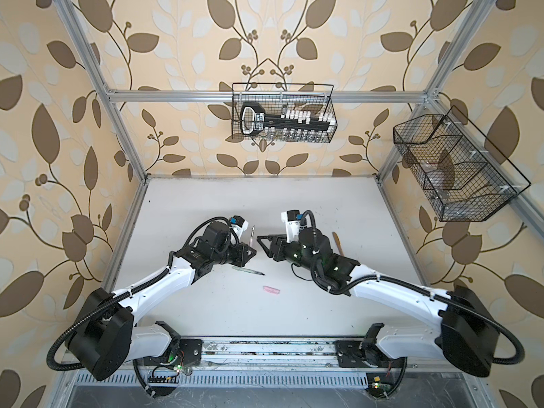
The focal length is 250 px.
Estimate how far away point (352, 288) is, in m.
0.548
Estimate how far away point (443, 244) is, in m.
0.876
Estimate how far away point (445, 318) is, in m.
0.425
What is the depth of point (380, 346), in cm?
62.2
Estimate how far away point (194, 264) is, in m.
0.590
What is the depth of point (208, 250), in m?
0.648
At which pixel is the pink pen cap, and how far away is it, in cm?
(268, 288), 87.6 cm
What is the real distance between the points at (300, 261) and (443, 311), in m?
0.303
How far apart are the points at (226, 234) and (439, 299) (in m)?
0.463
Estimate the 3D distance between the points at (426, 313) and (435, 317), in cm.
1.4
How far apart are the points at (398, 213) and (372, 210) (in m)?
0.150
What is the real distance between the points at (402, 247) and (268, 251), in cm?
62.1
